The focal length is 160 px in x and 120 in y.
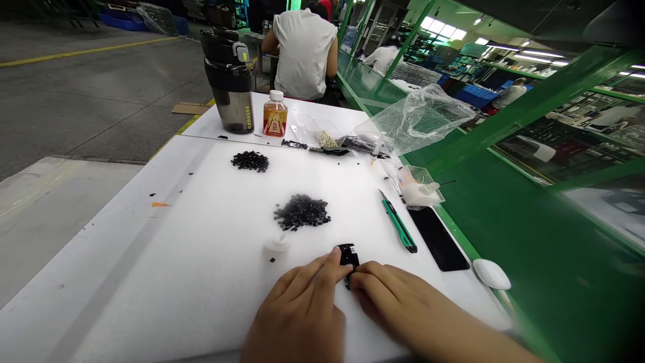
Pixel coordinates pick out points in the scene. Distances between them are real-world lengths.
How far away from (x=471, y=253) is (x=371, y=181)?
274 millimetres

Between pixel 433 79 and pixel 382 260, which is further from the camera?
pixel 433 79

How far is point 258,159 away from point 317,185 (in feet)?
0.47

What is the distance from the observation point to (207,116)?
0.45 m

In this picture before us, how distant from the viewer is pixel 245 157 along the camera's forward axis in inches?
12.79

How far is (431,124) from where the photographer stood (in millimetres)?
381

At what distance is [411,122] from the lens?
294mm

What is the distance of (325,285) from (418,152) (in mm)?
665

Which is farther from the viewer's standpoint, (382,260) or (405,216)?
(405,216)

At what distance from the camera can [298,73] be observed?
109.3 cm

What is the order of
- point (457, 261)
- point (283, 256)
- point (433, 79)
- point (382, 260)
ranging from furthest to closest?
1. point (433, 79)
2. point (457, 261)
3. point (382, 260)
4. point (283, 256)

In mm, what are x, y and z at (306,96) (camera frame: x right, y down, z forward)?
(-79, -885, 1243)

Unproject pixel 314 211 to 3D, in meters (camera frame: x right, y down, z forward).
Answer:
(-0.004, 0.070, 0.271)

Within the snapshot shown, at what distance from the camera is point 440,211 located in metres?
0.39

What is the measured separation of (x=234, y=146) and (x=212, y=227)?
0.22 metres

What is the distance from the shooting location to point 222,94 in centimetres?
33.6

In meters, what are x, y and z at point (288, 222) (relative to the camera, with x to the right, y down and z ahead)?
(-0.044, 0.088, 0.248)

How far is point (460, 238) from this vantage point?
340 mm

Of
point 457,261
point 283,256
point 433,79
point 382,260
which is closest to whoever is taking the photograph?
point 283,256

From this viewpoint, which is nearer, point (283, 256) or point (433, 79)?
point (283, 256)

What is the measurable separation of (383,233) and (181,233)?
31.1 centimetres

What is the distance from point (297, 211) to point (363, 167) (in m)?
0.23

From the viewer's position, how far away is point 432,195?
0.35 meters
